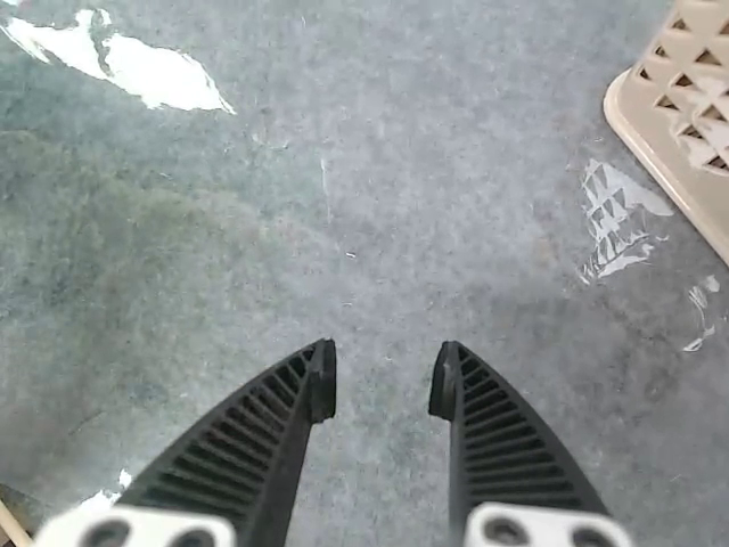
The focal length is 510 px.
Input: How far away does the spot at pixel (316, 198) sit from the point where this was shot?
Output: 25.1 centimetres
Input: How far away does the spot at pixel (693, 244) sit from the point where this was shot?
Output: 23.0 centimetres
Input: How far away does the spot at pixel (571, 248) sit from the point where this was shot?
Output: 23.5 centimetres
Input: How far away does the spot at pixel (656, 21) sit from the point where this was shot?
Output: 25.3 centimetres
